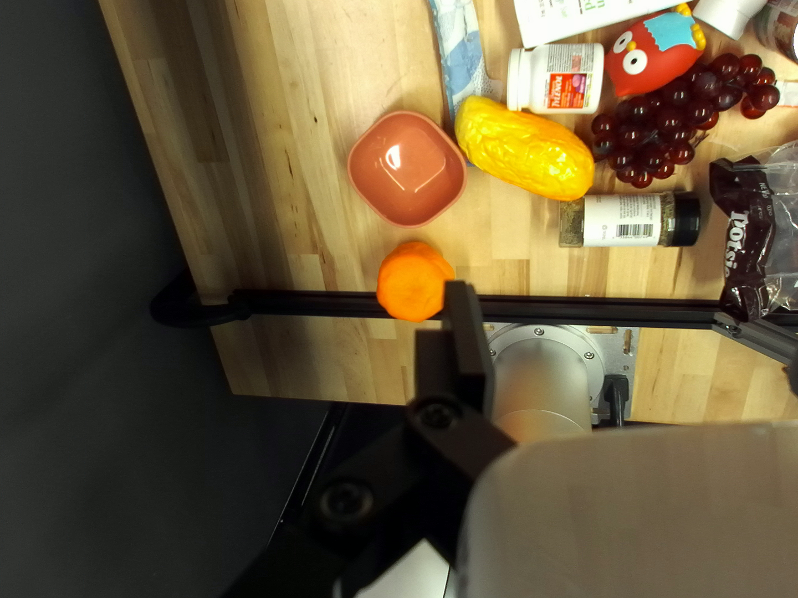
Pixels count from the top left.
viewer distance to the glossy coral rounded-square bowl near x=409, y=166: 51.8 cm.
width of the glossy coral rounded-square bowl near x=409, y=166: 9.6 cm.
